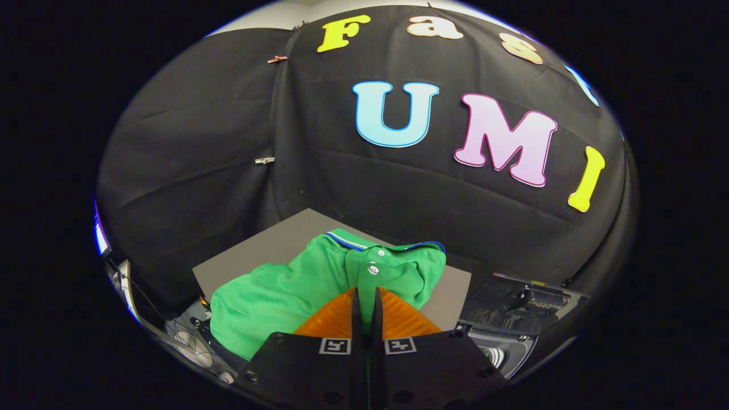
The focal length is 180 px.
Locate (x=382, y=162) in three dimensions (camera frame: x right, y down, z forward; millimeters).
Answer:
(53, -220, 750)

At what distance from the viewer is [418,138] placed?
63.3 cm

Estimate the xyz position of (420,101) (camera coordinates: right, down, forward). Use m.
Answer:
(0.190, -0.461, 0.560)

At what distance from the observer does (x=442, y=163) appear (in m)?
0.637

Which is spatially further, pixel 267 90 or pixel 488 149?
pixel 267 90

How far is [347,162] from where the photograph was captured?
82.8cm

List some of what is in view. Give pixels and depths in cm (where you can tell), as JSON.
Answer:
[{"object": "flat grey board", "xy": [273, 245], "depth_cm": 31.5}, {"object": "green polo shirt", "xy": [296, 285]}]

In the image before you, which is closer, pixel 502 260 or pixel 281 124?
pixel 502 260

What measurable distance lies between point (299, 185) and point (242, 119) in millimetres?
576

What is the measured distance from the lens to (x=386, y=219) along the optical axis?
2.850 feet

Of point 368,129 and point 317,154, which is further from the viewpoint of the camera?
point 317,154

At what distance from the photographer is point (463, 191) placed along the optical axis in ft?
2.101

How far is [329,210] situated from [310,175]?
0.831 feet

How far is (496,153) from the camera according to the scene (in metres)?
0.511

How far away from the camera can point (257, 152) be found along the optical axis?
82.4cm

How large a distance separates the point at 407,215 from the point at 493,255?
0.470 meters

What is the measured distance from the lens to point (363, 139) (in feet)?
2.433

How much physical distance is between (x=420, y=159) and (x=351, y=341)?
2.300ft
